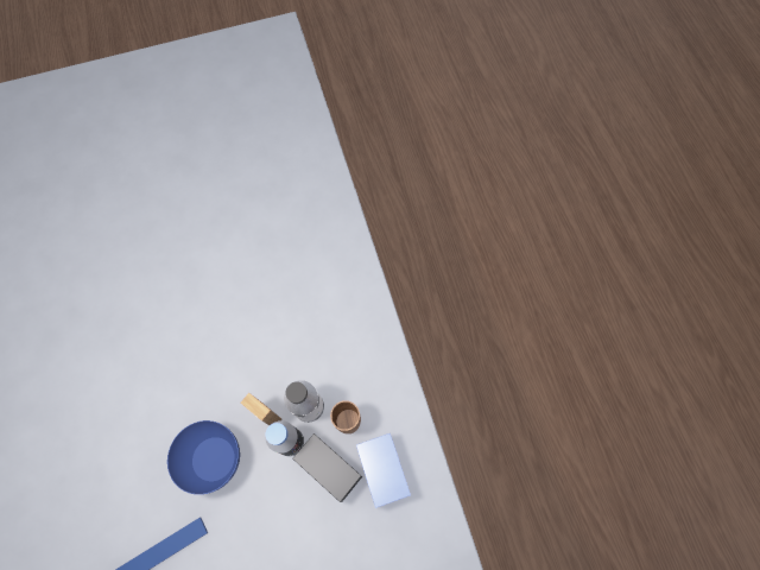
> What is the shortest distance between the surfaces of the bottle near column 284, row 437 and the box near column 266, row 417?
1.1cm
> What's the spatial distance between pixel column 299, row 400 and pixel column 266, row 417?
7.5cm
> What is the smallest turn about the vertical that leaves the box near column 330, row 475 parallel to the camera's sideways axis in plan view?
40°
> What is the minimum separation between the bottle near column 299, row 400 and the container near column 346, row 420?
2.3cm
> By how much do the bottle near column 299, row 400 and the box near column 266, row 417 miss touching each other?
2.2cm
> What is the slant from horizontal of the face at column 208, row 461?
0°
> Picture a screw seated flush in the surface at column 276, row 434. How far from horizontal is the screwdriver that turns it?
90°
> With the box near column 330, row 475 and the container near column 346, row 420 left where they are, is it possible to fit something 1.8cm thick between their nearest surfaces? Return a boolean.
true
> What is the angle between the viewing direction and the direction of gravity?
21°
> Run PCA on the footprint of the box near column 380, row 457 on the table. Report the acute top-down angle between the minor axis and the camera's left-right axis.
16°
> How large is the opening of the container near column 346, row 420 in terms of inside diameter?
4.1cm
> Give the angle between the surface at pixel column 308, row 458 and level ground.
0°
